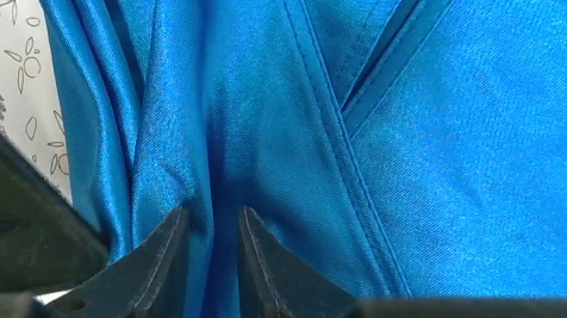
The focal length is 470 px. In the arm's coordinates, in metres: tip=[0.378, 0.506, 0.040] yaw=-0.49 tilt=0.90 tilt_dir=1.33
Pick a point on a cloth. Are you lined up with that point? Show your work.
Cloth: at (349, 51)
Going straight down, the gripper lands at: (211, 217)
Offset right in the image ≈ 0.042 m
Offset up in the image ≈ 0.051 m
Image right, in the arm's axes = (cos(yaw), sin(yaw)) = (cos(-0.49), sin(-0.49)) = (0.882, -0.471)
Image up, in the arm's axes = (-sin(yaw), cos(yaw)) = (0.471, 0.882)
Move = offset right × image right + offset up × image up = 0.042 × (0.882, -0.471) + 0.051 × (0.471, 0.882) = (0.061, 0.025) m
Target = tip + move = (0.378, 0.506) + (0.061, 0.025) = (0.439, 0.531) m
Distance to move = √(0.061² + 0.025²) = 0.066 m
Lined up (within 0.02 m)? 0.066 ≥ 0.02, so no
